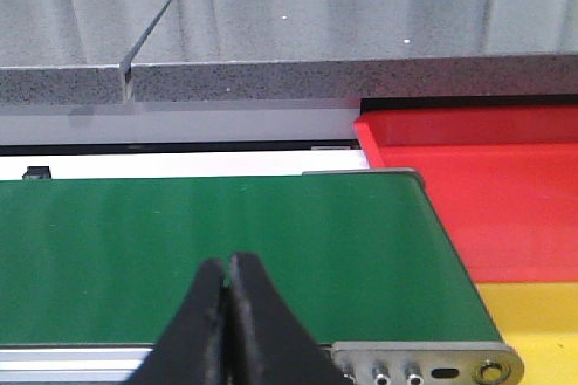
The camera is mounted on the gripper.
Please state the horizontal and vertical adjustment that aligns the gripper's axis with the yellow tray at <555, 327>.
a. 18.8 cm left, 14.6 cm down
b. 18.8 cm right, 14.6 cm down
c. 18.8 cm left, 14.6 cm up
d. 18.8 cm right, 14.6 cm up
b
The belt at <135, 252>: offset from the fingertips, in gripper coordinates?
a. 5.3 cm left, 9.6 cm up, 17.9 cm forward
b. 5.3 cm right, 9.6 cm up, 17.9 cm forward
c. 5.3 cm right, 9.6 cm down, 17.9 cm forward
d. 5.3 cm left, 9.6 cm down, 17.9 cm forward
d
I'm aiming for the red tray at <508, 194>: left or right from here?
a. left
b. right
b
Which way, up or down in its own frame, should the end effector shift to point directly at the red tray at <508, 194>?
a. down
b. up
a
